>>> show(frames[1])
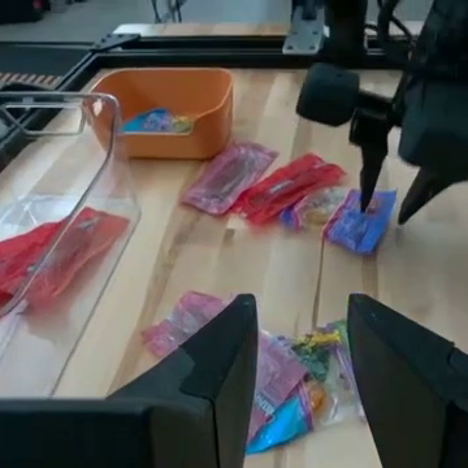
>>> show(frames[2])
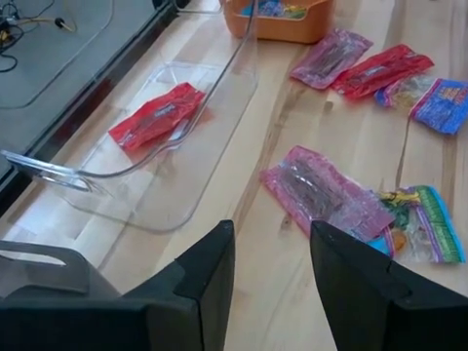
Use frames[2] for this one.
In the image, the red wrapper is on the right.
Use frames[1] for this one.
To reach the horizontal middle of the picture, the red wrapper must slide left.
